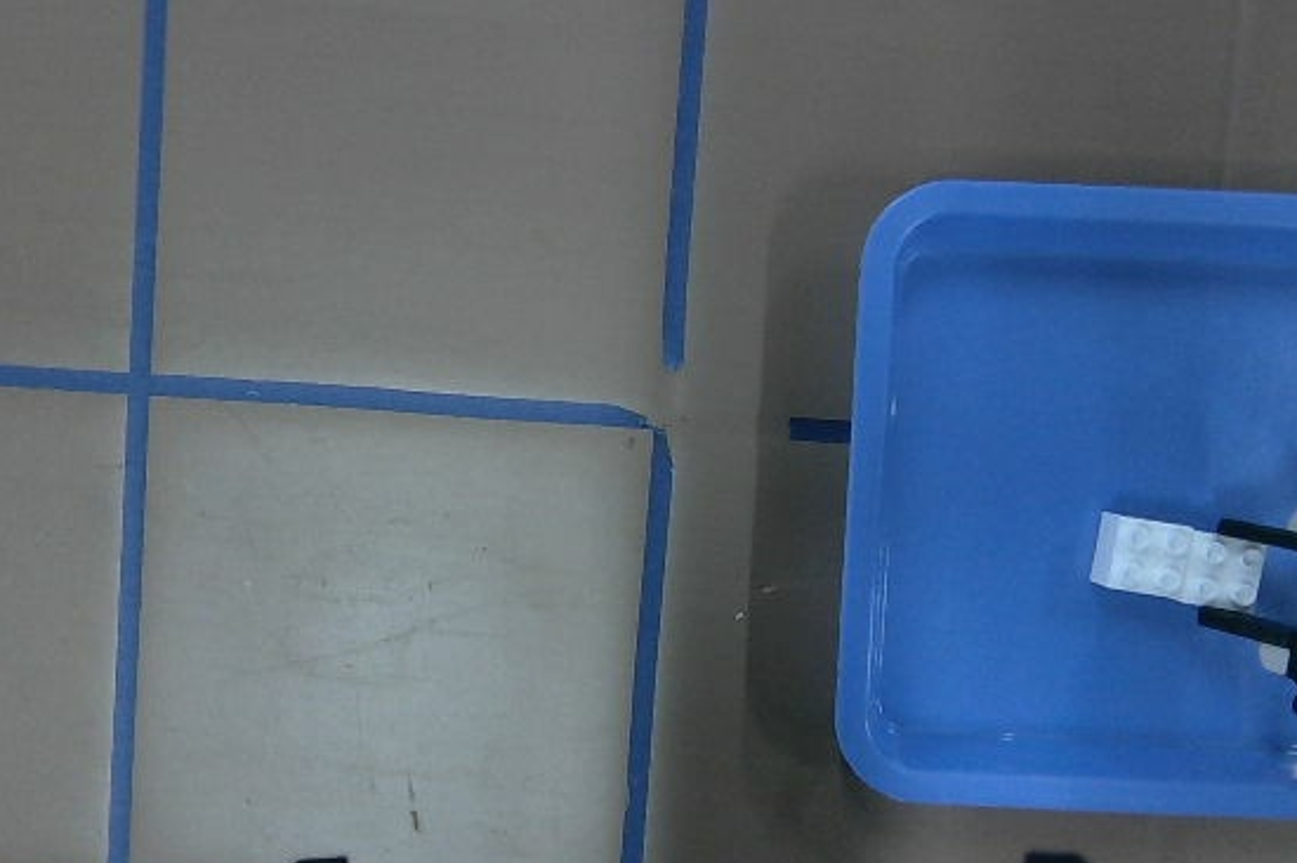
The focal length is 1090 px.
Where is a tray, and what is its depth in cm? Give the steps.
Pixel: (979, 378)
Opposite edges: (1093, 810), (1117, 188)
Span in the image = √((1117 − 1093)² + (810 − 188)²) = 622 px
True span ≈ 26.4 cm
Depth = focal length × true span ÷ span in the image = 1090 × 26.4 ÷ 622 = 46.3 cm
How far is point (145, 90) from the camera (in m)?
0.491
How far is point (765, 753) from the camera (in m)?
0.505
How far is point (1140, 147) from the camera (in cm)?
48.2
